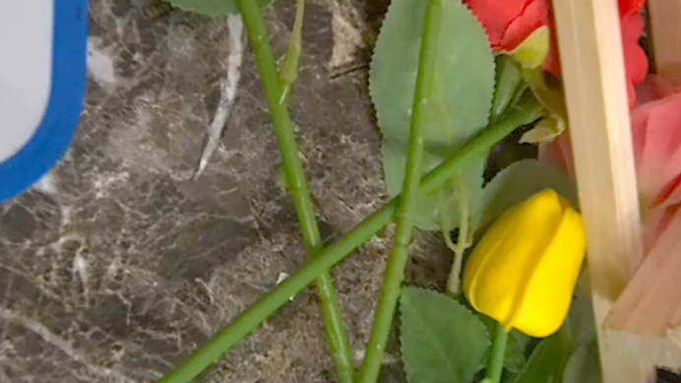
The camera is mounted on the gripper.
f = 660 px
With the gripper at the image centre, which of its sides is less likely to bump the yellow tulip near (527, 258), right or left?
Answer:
left
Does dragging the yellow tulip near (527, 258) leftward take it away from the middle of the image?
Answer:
no
